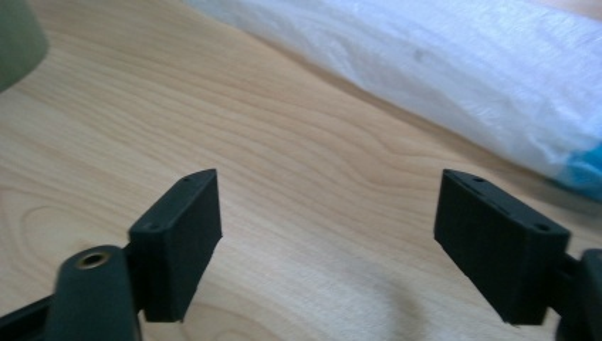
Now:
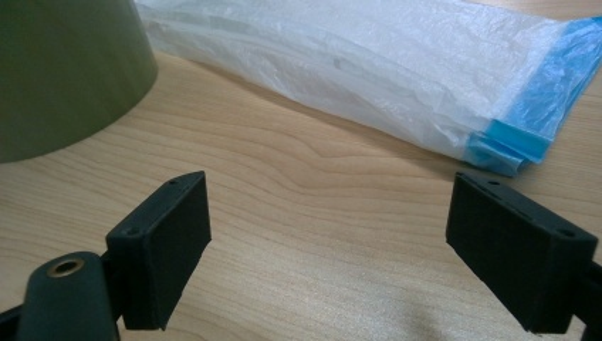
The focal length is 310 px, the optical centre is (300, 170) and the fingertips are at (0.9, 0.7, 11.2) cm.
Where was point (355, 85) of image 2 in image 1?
[439, 82]
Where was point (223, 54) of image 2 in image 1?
[288, 30]
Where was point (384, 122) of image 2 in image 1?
[465, 126]
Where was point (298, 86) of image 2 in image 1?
[370, 74]
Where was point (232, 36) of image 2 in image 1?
[299, 12]
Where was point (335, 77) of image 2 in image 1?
[417, 70]
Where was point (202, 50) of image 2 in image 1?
[264, 23]
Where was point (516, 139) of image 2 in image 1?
out of view
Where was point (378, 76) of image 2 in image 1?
[467, 75]
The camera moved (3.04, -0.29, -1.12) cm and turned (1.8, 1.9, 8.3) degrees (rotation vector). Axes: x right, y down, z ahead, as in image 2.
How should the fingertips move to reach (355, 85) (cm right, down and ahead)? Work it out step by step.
In image 1: (439, 82)
Lens distortion: small
With the camera's turn undone = (439, 82) rotated by (-1.8, -1.9, -8.3) degrees = (413, 76)
Parallax in x = 413 - 355 = 58 px
Pixels from centre = 413 - 300 = 113 px
Depth = (focal length * move right - pixels from centre * move ahead) / parallax = (310 * 3.04 - 113 * (-1.12)) / 58 = (942.4 - (-126.56)) / 58 = 1068.96 / 58 = 18.4 cm
Right of the camera = (x - centre x) * depth / focal length = (355 - 300) * 18.4 / 310 = 3.3 cm
Down from the camera = (y - centre y) * depth / focal length = (85 - 170) * 18.4 / 310 = -5.0 cm
From the fingertips = (right, down, depth) - fingertips = (3.3, -5.0, 18.4) - (0.9, 0.7, 11.2) = (2.4, -5.7, 7.2) cm
If I closed now, would that point be between the fingertips? no
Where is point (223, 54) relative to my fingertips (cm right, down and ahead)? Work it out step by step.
In image 1: (288, 30)
Lens distortion: small
With the camera's turn undone = (288, 30) rotated by (-1.8, -1.9, -8.3) degrees = (259, 45)
Parallax in x = 259 - 223 = 36 px
Pixels from centre = 259 - 300 = -41 px
Depth = (focal length * move right - pixels from centre * move ahead) / parallax = (310 * 3.04 - (-41) * (-1.12)) / 36 = (942.4 - 45.92) / 36 = 896.48 / 36 = 24.9 cm
Right of the camera = (x - centre x) * depth / focal length = (223 - 300) * 24.9 / 310 = -6.2 cm
Down from the camera = (y - centre y) * depth / focal length = (54 - 170) * 24.9 / 310 = -9.3 cm
From the fingertips = (right, down, depth) - fingertips = (-6.2, -9.3, 24.9) - (0.9, 0.7, 11.2) = (-7.1, -10.0, 13.7) cm
If I closed now, would that point be between the fingertips? no
